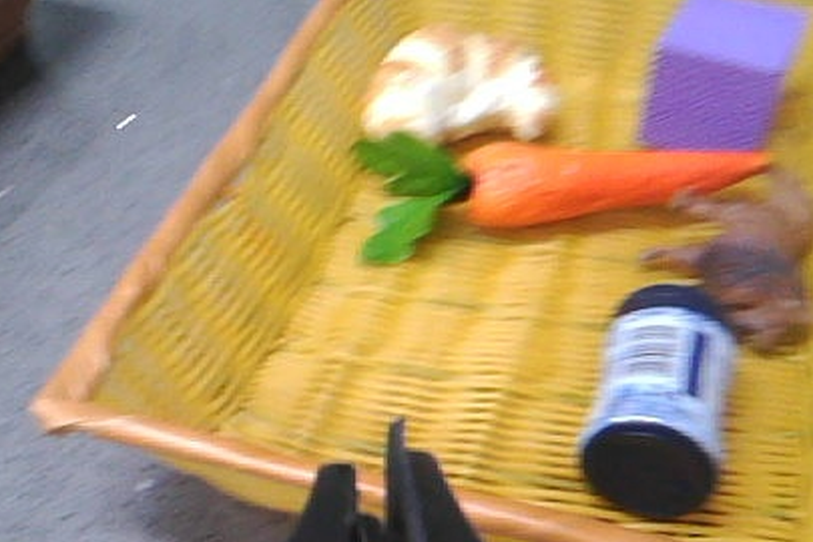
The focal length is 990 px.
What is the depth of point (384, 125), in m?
0.481
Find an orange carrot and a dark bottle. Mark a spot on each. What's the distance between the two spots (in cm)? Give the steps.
Orange carrot: pixel (609, 185), depth: about 45.5 cm
Dark bottle: pixel (659, 400), depth: about 32.9 cm
Difference in the image plane: about 8.3 cm
Depth difference = 45.5 - 32.9 = 12.6 cm
Distance = sqrt(difference in the image plane^2 + depth difference^2) = sqrt(8.3^2 + 12.6^2) = 15.1 cm
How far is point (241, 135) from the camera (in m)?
0.443
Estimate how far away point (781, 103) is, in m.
0.540
